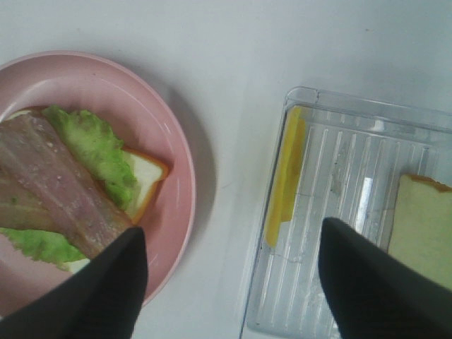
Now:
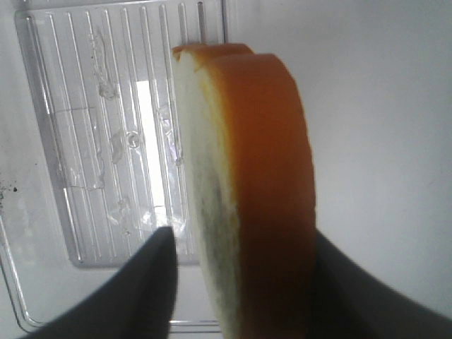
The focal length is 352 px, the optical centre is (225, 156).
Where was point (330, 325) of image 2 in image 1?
on the gripper
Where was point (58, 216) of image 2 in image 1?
[254, 277]
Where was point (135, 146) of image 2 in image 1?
hidden
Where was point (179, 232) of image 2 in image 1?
hidden
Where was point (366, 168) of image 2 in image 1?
out of view
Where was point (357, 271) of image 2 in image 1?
on the gripper
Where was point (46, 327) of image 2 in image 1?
on the gripper
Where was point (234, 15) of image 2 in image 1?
[449, 163]
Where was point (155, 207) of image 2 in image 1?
hidden
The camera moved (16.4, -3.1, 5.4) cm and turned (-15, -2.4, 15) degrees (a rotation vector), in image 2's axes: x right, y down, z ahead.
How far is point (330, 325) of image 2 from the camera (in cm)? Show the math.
Match in image 1: it moves with the camera, so can't triangulate
Estimated depth ≈ 8.2 cm
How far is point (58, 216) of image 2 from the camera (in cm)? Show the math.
Match in image 1: (254, 277)
Lens distortion: small
Corrected for the turn = (254, 277) rotated by (15, 2.4, -15) degrees = (284, 169)
Disparity in x = 284 − 58 = 226 px
Pixels from centre = 284 − 225 = 59 px
Depth = (focal length × move right − pixels from centre × move ahead) / disparity = (352 × 16.4 − 59 × 5.4) / 226 = (5772.8 − 318.6) / 226 = 5454.2 / 226 = 24.1 cm
